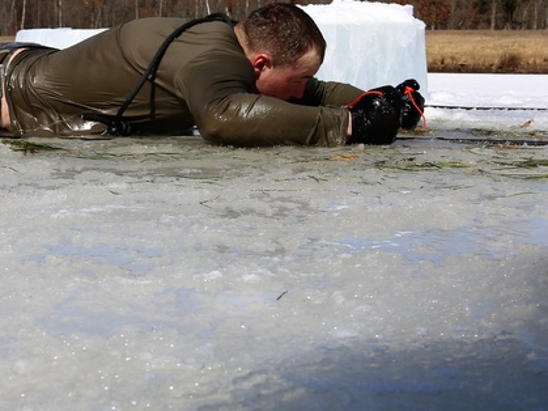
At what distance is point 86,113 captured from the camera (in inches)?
176

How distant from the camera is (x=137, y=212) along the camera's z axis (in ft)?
7.91

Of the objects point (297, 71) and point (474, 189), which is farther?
point (297, 71)

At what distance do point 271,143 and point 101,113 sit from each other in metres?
1.09

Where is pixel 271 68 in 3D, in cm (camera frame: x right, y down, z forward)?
(-1, -62, 394)

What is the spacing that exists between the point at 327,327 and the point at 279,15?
2.65 m

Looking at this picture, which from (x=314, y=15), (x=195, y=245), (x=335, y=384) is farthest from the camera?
(x=314, y=15)

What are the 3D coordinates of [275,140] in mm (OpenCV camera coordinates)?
(3, -286, 3810)

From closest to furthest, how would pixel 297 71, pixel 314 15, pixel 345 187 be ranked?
pixel 345 187 → pixel 297 71 → pixel 314 15

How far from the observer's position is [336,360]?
1303 millimetres

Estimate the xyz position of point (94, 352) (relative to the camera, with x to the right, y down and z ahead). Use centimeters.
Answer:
(-27, 22, 130)

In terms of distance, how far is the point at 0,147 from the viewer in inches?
157

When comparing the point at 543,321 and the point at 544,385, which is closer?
the point at 544,385

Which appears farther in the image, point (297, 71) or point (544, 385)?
point (297, 71)

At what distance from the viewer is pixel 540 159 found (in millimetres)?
3819

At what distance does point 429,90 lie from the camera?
9.44m

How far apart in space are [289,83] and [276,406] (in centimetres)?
298

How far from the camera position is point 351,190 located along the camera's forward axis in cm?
284

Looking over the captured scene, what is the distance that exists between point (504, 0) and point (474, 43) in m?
42.5

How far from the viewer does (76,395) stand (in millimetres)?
1144

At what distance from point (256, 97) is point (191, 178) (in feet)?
2.69

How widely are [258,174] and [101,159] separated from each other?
0.84m

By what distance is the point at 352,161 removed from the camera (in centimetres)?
352
